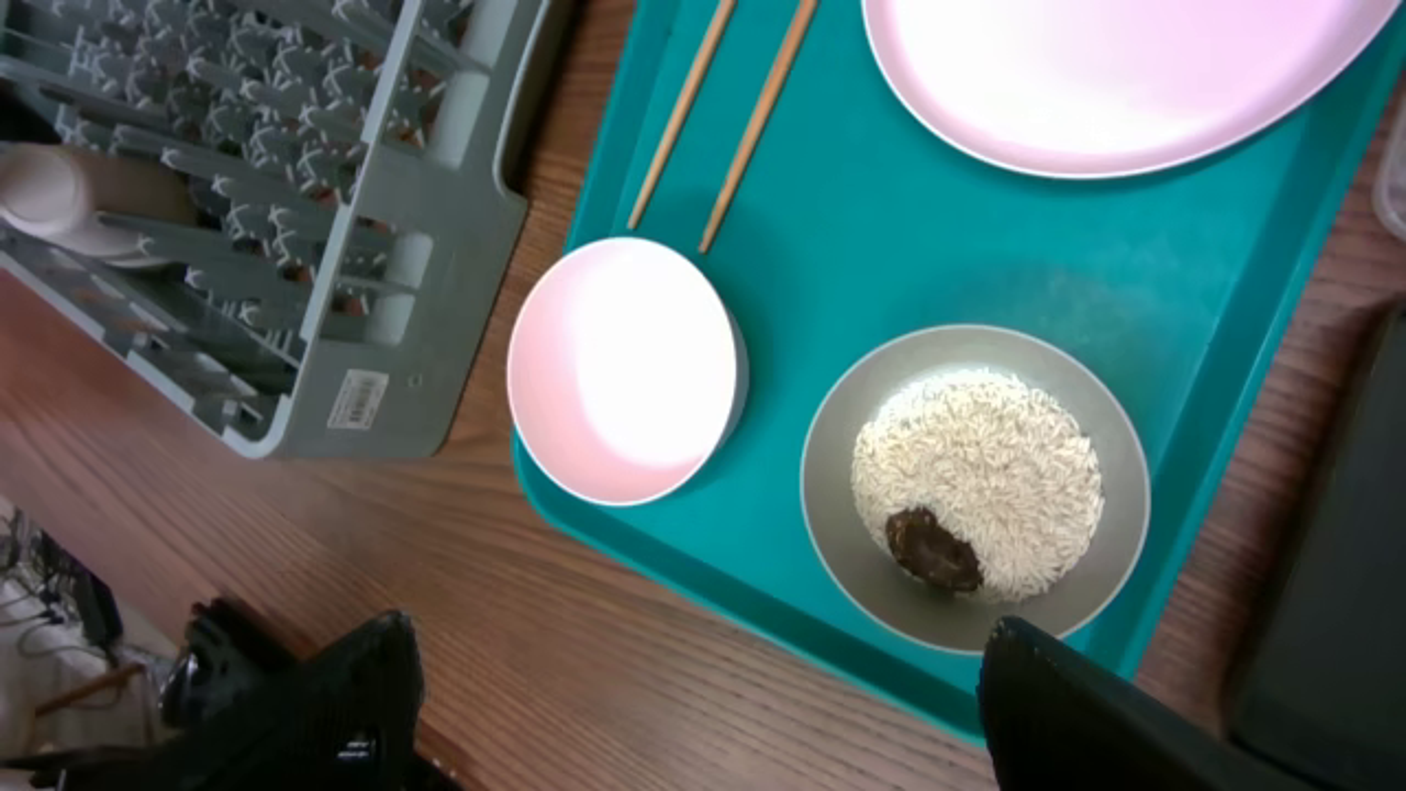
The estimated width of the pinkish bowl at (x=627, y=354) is 116 millimetres.
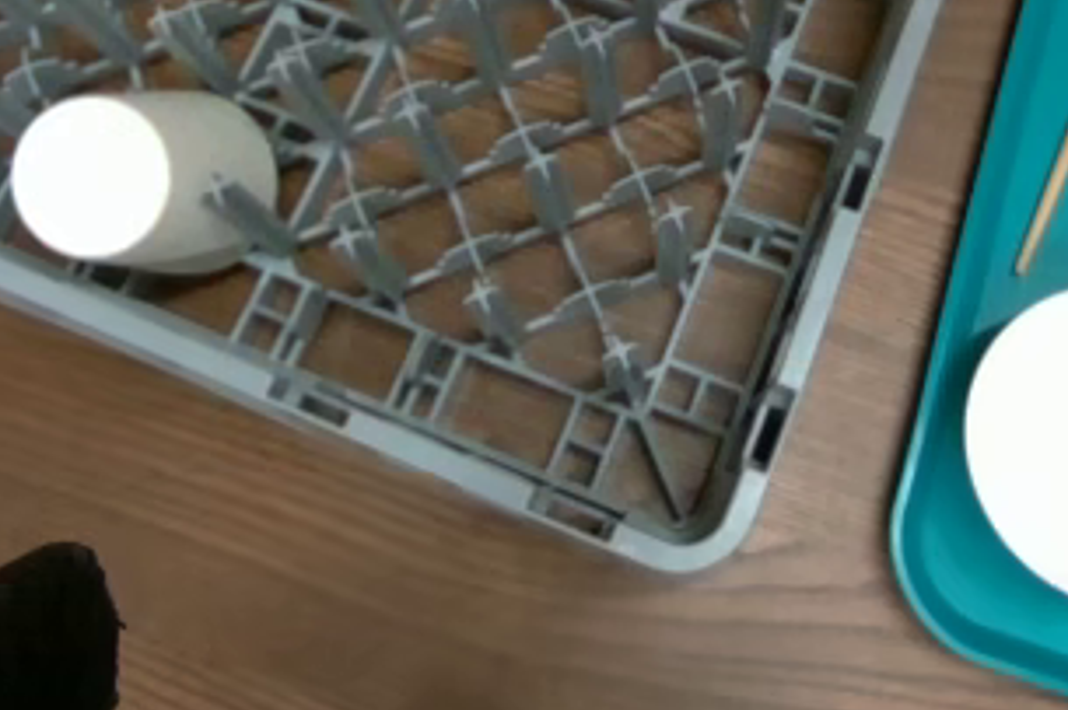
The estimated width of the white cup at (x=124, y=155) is 62 millimetres.
